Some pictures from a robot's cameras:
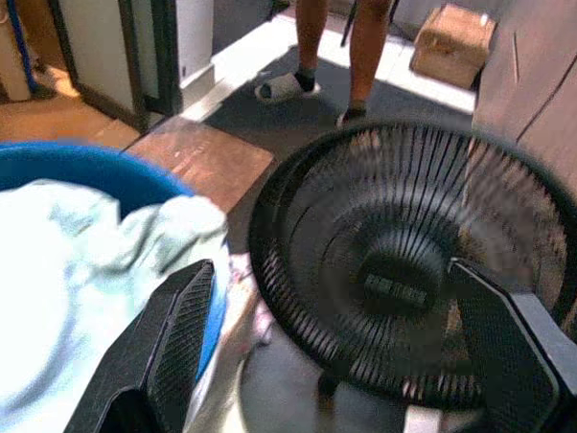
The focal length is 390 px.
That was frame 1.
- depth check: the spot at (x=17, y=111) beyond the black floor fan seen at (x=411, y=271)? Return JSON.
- {"answer": true}
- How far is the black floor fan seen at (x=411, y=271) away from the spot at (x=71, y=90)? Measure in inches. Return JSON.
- {"answer_in": 48.8}
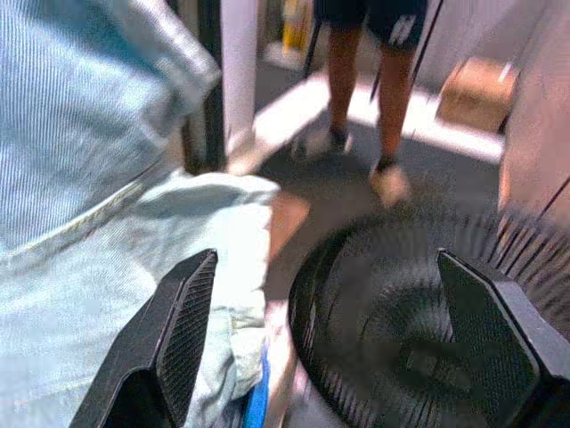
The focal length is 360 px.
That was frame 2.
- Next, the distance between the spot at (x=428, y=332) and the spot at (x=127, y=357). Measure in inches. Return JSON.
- {"answer_in": 13.2}
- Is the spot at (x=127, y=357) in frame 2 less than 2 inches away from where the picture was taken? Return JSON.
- {"answer": false}
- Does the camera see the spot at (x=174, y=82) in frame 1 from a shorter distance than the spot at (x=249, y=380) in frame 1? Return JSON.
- {"answer": false}
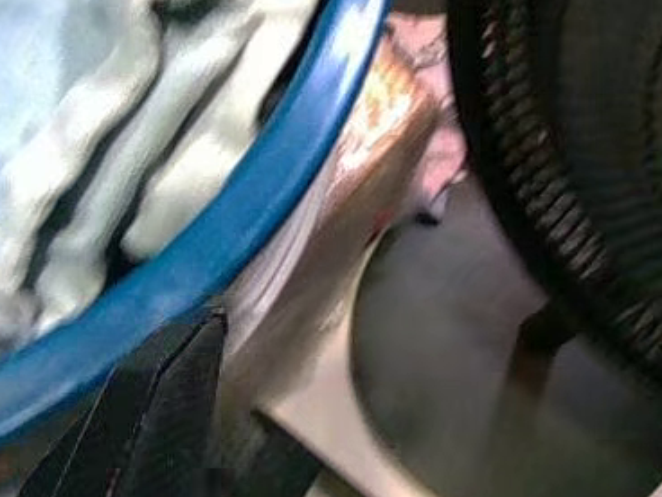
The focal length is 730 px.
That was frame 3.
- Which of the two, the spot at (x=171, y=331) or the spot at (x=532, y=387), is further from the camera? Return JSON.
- {"answer": "spot at (x=532, y=387)"}
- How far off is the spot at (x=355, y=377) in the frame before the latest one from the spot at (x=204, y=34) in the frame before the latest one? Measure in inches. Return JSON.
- {"answer_in": 36.0}
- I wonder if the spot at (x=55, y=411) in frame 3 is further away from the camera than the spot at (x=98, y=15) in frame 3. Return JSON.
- {"answer": false}
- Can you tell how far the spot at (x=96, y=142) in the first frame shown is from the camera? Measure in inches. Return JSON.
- {"answer_in": 42.2}
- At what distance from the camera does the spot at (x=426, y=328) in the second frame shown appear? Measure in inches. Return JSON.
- {"answer_in": 13.7}
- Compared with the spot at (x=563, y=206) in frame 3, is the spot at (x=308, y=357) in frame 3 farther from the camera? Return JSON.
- {"answer": true}
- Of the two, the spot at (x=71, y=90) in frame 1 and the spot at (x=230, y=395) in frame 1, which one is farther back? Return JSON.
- {"answer": "spot at (x=71, y=90) in frame 1"}
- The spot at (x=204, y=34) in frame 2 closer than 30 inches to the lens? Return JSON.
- {"answer": false}
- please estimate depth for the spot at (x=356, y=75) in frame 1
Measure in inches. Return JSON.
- {"answer_in": 47.3}
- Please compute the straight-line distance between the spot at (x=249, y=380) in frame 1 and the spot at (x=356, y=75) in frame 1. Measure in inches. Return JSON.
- {"answer_in": 36.4}
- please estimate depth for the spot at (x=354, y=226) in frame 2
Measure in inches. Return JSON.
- {"answer_in": 13.7}
